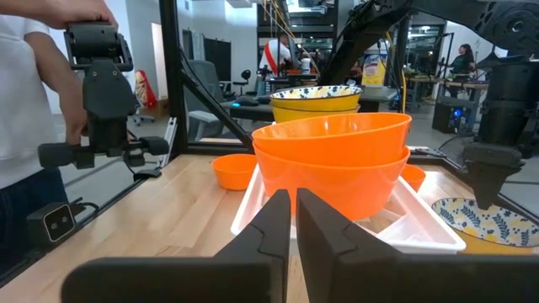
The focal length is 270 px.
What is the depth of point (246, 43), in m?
5.70
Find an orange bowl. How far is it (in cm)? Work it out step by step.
Location: (354, 188)
Opposite edges: (263, 180), (394, 184)
Apparent size = sqrt((394 - 263)^2 + (184 - 180)^2) = 131 px
Actual size ≈ 8.6 cm
Distance = focal length * actual size / apparent size = 270 * 8.6 / 131 = 17.7 cm
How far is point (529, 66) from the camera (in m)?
0.34
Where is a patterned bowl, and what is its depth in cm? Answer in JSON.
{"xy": [498, 232], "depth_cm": 39.0}
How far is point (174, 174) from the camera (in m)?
0.66
